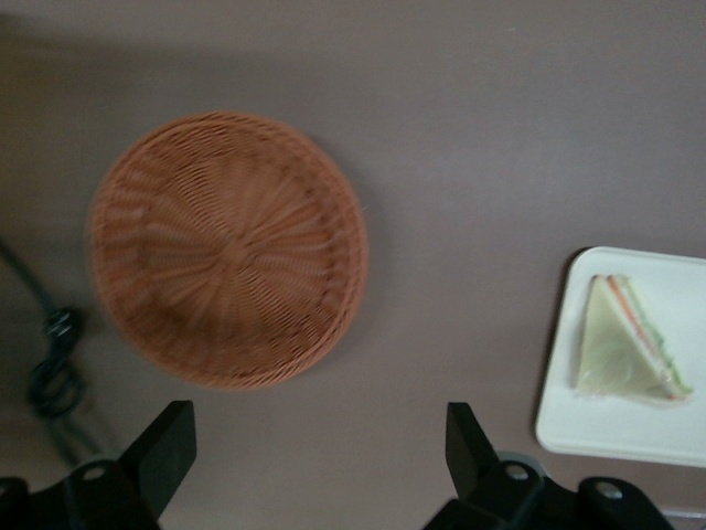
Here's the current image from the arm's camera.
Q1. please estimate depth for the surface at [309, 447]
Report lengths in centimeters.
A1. Approximately 54.9cm.

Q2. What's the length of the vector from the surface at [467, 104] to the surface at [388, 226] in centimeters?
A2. Approximately 16.1cm.

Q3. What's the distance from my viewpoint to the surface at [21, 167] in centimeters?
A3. Approximately 48.3cm.

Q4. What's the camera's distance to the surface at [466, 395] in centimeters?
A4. Approximately 53.8cm.

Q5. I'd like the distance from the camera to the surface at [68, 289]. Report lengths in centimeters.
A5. Approximately 50.8cm.

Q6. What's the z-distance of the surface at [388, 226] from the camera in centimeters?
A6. Approximately 49.9cm.

